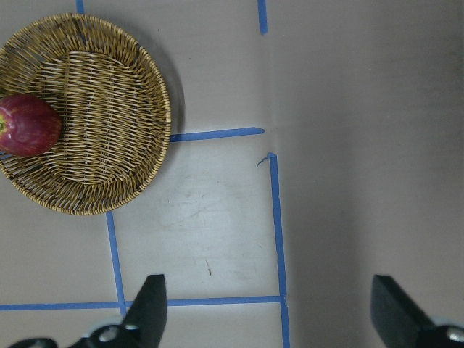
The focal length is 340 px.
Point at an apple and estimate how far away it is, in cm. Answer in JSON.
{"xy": [31, 125], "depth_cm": 39.5}
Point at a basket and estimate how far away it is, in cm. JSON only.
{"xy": [76, 61], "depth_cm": 44.3}
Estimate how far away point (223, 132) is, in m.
0.445
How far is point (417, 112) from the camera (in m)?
0.419
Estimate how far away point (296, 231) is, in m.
0.454
